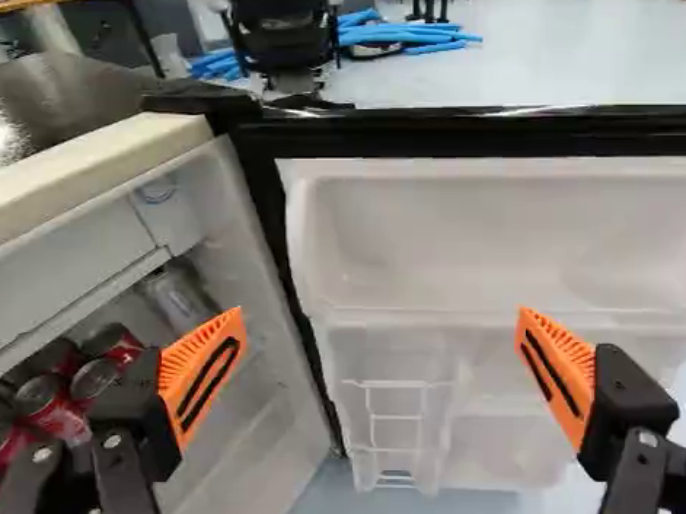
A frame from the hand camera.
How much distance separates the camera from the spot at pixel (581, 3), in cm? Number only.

395.1

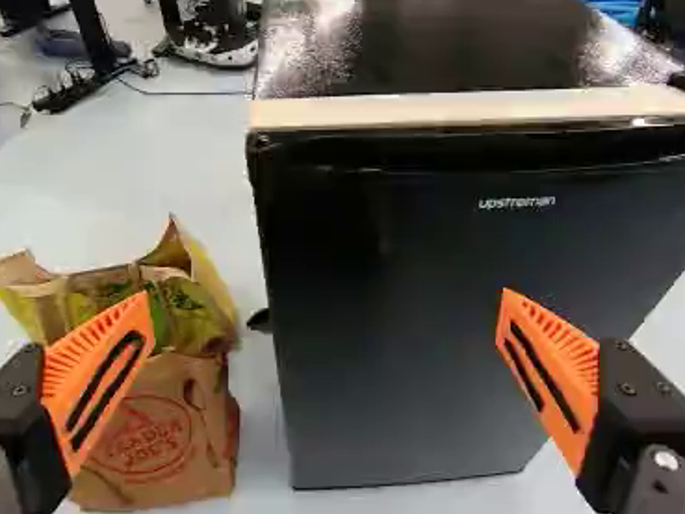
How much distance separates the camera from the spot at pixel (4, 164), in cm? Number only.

155.4

